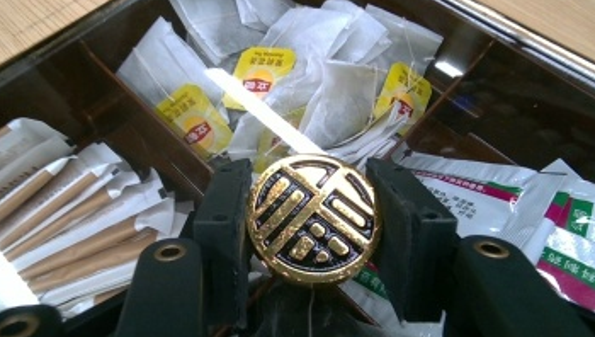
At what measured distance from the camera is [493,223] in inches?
5.31

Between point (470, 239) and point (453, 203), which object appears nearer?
point (470, 239)

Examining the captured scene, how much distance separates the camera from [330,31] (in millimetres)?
161

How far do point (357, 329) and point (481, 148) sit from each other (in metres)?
0.131

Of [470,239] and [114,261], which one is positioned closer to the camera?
[470,239]

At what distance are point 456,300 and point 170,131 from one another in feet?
0.351

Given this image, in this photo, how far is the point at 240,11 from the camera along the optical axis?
0.178 meters

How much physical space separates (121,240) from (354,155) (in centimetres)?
8.9

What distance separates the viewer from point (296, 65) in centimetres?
14.9

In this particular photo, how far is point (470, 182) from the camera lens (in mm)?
151

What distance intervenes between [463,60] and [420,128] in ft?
0.139

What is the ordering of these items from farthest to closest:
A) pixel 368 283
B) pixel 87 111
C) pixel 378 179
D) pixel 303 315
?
pixel 87 111 > pixel 368 283 > pixel 303 315 > pixel 378 179

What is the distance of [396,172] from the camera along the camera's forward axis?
9.3cm

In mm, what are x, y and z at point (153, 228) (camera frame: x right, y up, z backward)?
(-51, -21, -128)

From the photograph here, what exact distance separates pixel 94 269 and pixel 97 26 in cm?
9.9

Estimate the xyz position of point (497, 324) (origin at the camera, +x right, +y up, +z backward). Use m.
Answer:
(0.029, -0.022, -0.055)

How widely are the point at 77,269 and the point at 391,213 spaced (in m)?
0.103

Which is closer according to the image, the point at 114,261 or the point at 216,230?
the point at 216,230

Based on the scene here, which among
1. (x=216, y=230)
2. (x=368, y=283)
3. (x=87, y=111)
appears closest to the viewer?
(x=216, y=230)

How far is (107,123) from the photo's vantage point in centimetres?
18.1

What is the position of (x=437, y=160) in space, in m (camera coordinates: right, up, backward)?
(0.065, 0.004, -0.174)

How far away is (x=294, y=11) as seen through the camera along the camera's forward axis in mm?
179

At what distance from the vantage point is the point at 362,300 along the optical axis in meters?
0.130
